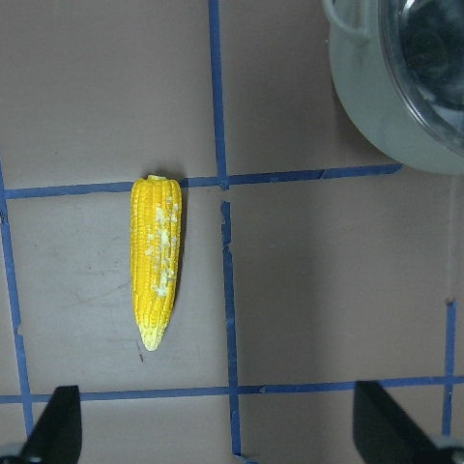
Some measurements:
<question>What three-part shift, in the hand's frame, reaches the lid at (432, 38)? Answer in a sentence.</question>
<answer>Measured from the fingertips in the gripper frame, the lid at (432, 38) lies 0.215 m to the right, 0.207 m up and 0.261 m forward.</answer>
